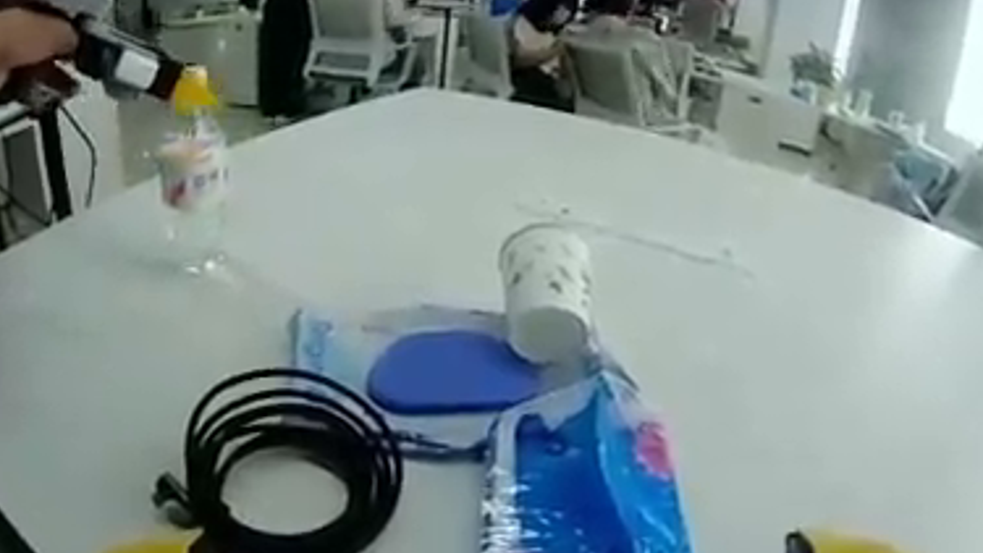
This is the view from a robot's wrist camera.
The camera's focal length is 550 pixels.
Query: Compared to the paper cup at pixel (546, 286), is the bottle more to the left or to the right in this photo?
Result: Left.
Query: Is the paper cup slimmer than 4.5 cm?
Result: No.
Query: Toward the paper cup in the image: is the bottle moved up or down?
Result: Down.
